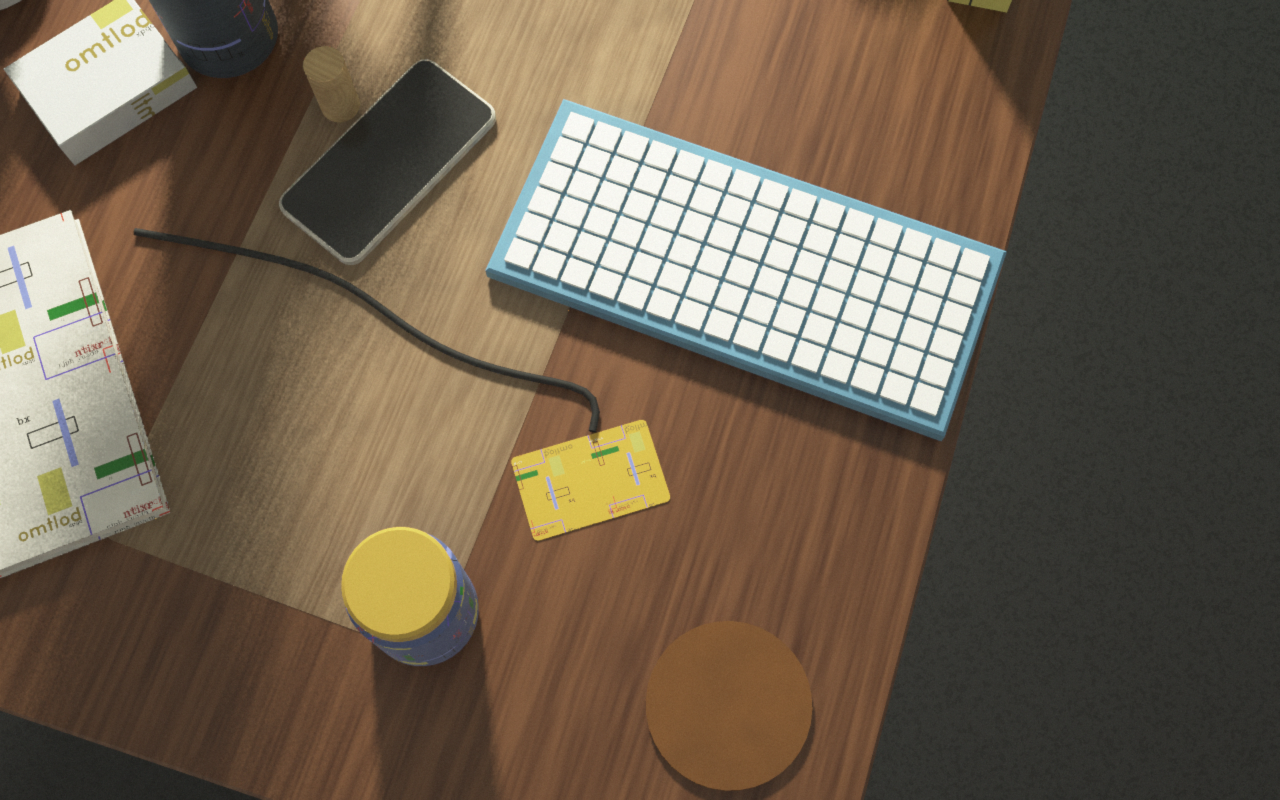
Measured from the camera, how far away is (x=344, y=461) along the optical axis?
2.844ft

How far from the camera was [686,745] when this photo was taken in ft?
2.66

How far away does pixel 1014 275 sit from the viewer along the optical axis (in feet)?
5.95

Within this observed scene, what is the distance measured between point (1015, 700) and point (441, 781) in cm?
101.3

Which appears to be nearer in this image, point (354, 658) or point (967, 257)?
point (354, 658)

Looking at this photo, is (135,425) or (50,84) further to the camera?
(50,84)

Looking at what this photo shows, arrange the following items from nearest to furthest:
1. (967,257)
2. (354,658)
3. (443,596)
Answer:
(443,596) < (354,658) < (967,257)

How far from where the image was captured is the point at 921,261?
89.0 centimetres

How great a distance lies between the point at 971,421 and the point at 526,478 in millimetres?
1012

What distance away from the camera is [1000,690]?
1.65 meters

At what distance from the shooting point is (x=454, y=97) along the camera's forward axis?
3.063ft

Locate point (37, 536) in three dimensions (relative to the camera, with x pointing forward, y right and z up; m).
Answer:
(0.839, -0.355, -0.081)

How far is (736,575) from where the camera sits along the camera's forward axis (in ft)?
2.77

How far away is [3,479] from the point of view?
85.0 centimetres

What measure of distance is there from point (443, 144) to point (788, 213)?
0.747 feet

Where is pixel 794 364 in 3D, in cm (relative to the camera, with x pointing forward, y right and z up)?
(86.7, 9.4, 2.2)

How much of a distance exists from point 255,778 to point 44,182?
1.351 feet

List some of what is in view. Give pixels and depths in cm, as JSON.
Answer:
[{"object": "cylinder", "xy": [331, 83], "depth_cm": 89.2}, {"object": "box", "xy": [100, 78], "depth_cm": 91.8}]
